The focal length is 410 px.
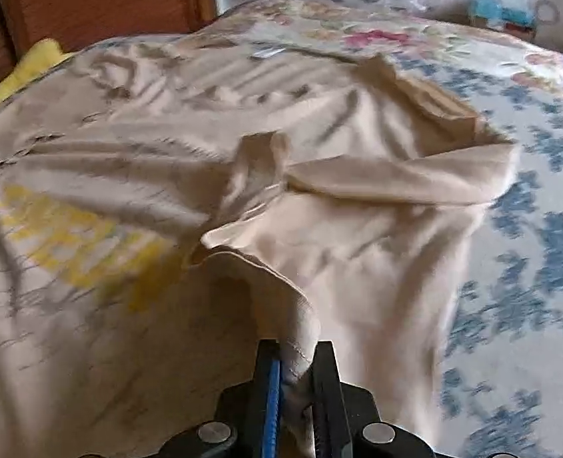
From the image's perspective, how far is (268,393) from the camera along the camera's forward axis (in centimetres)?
9.6

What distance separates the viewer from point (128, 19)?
3.502 ft

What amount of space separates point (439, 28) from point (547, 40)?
0.819 metres

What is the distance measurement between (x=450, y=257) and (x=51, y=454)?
21.4 cm

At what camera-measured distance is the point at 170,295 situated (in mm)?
200

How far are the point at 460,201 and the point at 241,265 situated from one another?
13.0 cm

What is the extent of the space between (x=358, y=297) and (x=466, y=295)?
58 millimetres

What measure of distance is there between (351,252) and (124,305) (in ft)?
0.390

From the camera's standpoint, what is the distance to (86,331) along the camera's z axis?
0.187m

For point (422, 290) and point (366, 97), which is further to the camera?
point (366, 97)

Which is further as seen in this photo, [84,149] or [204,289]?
[84,149]

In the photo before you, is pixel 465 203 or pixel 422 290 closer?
pixel 422 290

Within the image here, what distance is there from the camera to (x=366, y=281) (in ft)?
0.637

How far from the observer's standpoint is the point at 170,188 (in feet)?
0.876

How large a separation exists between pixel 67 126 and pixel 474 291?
36.8 centimetres

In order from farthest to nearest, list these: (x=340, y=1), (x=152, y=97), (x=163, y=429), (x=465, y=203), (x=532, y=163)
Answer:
(x=340, y=1)
(x=152, y=97)
(x=532, y=163)
(x=465, y=203)
(x=163, y=429)

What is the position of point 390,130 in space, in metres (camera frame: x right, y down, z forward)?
(0.081, -0.074, 0.295)

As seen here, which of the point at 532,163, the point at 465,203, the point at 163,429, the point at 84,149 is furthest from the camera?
the point at 84,149

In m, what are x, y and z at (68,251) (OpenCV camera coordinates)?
(-0.132, 0.013, 0.232)

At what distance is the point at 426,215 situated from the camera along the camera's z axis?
0.219 meters

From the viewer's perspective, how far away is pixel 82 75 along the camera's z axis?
1.442ft

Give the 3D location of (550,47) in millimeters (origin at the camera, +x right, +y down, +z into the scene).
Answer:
(1294, -906, 1557)

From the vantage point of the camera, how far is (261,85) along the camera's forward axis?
1.191ft
